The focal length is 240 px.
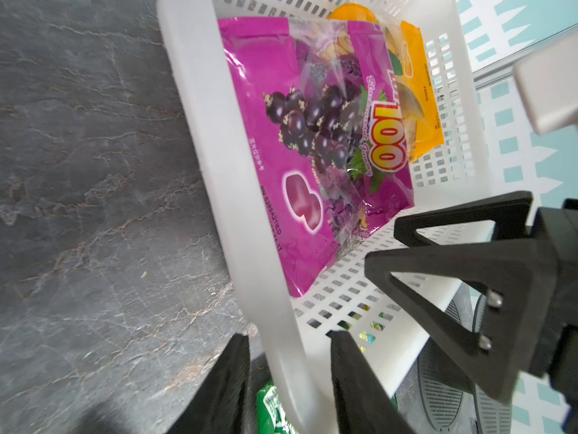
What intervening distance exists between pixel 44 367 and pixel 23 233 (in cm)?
6.0

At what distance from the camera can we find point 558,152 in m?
0.481

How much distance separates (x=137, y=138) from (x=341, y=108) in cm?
13.8

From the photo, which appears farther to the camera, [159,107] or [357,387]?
[159,107]

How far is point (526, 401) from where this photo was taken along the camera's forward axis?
530 mm

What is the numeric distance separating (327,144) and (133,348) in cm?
16.7

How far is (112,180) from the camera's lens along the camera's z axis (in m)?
0.137

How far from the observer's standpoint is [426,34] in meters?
0.291

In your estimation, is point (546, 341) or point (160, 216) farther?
point (160, 216)

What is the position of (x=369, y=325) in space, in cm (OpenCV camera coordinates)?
(5.1, 6.5, 15.8)

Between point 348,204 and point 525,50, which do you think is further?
point 525,50

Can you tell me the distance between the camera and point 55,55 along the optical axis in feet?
0.412

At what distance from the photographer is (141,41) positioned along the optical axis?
154mm

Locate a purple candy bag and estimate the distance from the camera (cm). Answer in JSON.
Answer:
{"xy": [310, 150], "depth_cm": 15.9}

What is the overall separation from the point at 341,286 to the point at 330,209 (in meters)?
0.059

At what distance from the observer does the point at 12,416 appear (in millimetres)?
107

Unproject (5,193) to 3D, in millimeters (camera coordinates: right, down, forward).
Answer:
(-132, -10, 111)

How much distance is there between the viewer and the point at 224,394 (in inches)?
2.64
